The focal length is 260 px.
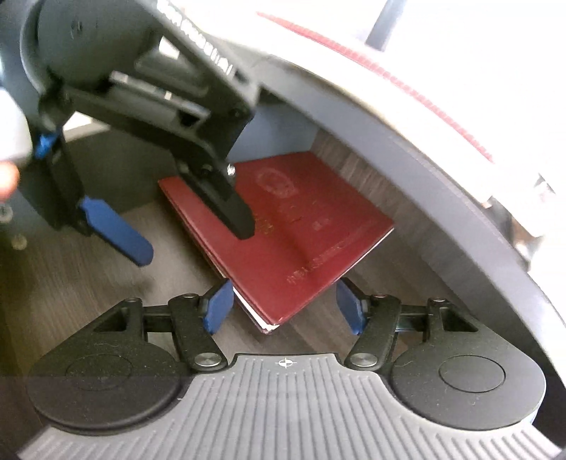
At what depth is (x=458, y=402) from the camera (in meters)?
0.037

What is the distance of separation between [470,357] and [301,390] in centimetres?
4.5

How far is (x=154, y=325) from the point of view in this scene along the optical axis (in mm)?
78

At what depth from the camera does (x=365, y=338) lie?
0.222 feet

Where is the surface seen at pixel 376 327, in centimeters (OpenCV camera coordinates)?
(2.7, 3.3, 7.3)

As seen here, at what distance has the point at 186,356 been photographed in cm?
5.7

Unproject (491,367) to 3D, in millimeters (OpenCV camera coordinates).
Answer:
(51, 37, 43)

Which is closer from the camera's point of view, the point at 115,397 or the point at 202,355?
the point at 115,397

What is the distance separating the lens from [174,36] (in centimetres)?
7.3

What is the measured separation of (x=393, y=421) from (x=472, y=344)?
36mm

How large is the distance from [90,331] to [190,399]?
0.042m

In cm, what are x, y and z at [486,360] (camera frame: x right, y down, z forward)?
(5.1, 3.6, 4.6)

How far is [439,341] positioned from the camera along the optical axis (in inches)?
2.33

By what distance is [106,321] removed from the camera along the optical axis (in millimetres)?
67

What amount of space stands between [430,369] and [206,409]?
0.051 meters

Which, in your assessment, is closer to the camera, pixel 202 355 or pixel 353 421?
pixel 353 421

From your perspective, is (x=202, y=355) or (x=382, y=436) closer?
(x=382, y=436)

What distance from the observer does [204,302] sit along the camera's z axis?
91 millimetres

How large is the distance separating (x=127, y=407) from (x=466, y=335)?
8.8 cm

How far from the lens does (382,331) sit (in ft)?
0.231
